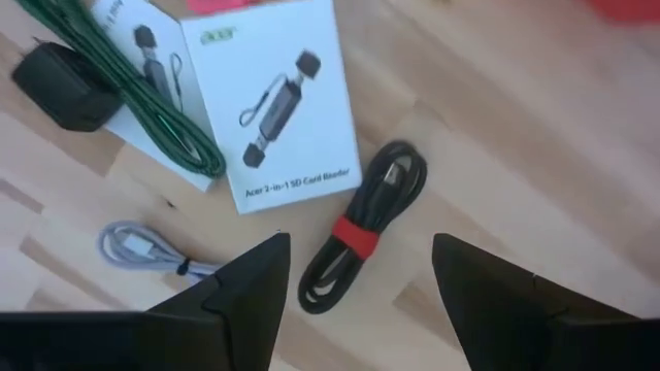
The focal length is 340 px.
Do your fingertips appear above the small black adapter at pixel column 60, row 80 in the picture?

No

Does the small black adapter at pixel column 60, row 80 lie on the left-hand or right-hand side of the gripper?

Left

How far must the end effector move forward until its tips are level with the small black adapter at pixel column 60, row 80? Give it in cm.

Around 9.4 cm

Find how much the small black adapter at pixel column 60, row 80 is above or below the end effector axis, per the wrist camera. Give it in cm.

Up 4.7 cm

